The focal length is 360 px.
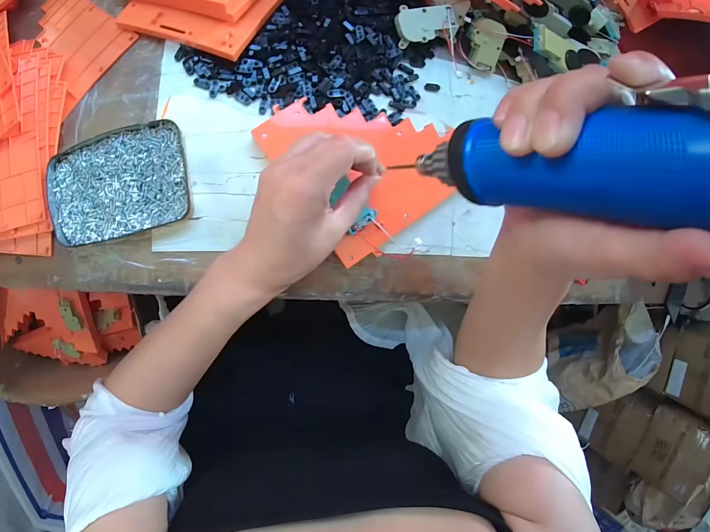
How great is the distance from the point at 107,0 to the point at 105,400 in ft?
1.297

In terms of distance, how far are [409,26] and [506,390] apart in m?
0.323

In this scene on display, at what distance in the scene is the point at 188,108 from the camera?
0.883 feet

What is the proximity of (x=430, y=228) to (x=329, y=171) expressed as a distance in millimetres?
162

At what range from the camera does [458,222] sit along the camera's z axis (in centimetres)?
34.6

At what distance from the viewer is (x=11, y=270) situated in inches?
9.37

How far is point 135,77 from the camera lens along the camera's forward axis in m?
0.251

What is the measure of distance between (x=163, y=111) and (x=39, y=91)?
13.2cm

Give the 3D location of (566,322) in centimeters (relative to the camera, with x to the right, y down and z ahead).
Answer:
(64.1, 15.5, 93.4)

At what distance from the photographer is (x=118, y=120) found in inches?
9.97

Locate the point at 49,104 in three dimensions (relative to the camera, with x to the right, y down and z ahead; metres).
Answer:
(-0.267, -0.155, 0.213)

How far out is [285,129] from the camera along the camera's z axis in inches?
10.68

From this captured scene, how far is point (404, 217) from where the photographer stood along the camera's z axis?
30.9cm

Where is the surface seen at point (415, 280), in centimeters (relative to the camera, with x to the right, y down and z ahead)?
(5.8, 1.3, 34.2)

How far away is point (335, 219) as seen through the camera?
236mm

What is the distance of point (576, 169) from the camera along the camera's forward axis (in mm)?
102
